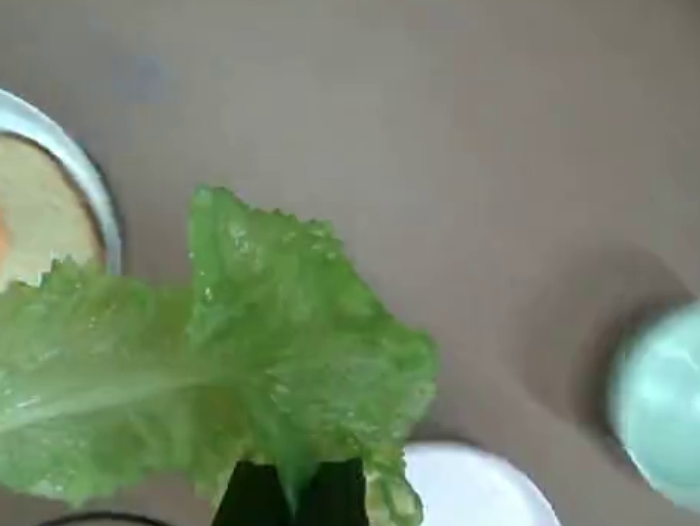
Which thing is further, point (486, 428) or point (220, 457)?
point (486, 428)

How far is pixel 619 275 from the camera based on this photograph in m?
0.383

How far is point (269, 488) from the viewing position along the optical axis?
0.417 feet

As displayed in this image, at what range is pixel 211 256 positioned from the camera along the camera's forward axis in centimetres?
14.6

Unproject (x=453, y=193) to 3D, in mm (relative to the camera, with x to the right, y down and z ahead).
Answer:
(63, -42, 369)

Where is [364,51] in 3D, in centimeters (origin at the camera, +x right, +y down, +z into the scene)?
(0.8, -12.4, 35.8)

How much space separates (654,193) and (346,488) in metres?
0.333

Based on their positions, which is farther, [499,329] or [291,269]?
[499,329]

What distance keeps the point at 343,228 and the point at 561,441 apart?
0.666 ft

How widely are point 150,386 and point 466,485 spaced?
0.294 meters

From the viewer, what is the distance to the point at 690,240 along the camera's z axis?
1.264 feet

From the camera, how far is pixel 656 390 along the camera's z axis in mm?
379

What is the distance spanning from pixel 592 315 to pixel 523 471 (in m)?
0.113

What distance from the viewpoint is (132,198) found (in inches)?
13.87

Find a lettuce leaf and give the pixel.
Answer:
(196, 376)

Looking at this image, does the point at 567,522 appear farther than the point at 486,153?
Yes

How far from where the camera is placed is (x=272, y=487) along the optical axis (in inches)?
5.05

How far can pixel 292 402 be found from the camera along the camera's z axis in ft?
0.471
